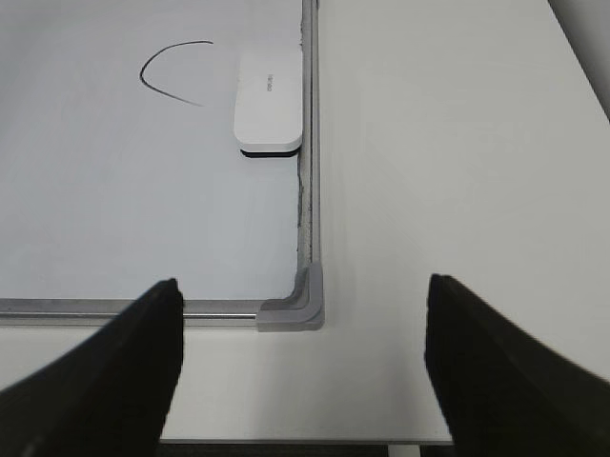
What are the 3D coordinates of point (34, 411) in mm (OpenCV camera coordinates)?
(-39, 29, 67)

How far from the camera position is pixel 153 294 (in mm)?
106

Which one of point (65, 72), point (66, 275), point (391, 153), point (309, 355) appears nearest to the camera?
point (309, 355)

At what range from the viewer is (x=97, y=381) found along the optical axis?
0.248 feet

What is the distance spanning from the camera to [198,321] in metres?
0.33

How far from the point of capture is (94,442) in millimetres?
73

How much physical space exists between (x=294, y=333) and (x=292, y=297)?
0.082ft

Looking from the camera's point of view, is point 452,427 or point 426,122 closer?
point 452,427

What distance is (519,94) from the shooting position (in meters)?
0.47

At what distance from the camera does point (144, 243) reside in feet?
1.20

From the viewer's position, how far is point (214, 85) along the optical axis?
0.47 metres

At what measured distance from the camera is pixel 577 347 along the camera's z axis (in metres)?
0.32

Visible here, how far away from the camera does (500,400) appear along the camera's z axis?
3.14 inches

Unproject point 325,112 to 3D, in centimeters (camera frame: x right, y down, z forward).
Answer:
(1.8, -9.6, 45.5)

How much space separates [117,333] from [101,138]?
0.39 m

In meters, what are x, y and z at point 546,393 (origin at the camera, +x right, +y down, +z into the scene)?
(0.035, 0.027, 0.070)

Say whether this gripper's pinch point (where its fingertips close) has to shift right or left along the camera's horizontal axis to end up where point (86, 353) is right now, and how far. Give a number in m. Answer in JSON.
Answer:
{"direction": "left", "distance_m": 0.038}

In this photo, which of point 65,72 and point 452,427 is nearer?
point 452,427

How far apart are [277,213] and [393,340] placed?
133 mm

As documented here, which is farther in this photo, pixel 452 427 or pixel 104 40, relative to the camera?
pixel 104 40

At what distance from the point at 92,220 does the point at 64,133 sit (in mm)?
111

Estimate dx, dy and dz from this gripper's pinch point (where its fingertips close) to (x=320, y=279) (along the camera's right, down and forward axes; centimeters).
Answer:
(1.1, 2.4, 21.6)

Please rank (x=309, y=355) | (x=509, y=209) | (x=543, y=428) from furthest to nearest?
(x=509, y=209) > (x=309, y=355) > (x=543, y=428)

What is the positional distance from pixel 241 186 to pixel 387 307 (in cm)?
15.8

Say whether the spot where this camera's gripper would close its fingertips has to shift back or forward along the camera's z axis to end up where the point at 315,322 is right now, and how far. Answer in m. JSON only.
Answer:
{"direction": "forward", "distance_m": 0.199}

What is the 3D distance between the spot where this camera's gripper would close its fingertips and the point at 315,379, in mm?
205

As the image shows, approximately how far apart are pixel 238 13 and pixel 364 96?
7.69 inches
